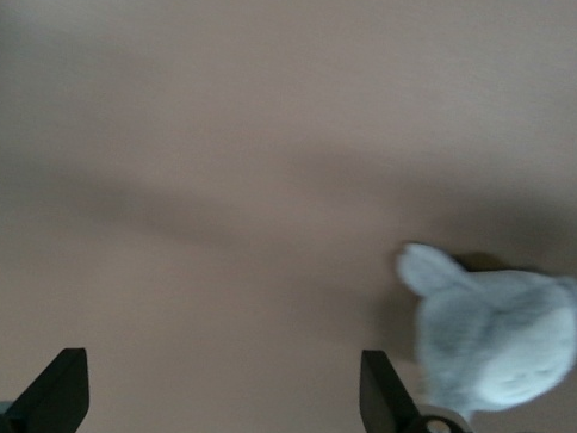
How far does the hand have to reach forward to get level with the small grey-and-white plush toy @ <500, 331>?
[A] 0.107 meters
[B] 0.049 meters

A

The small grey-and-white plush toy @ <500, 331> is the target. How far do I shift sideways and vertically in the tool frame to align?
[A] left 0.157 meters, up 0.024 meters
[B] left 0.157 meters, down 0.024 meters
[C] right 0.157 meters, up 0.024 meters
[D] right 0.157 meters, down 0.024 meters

D

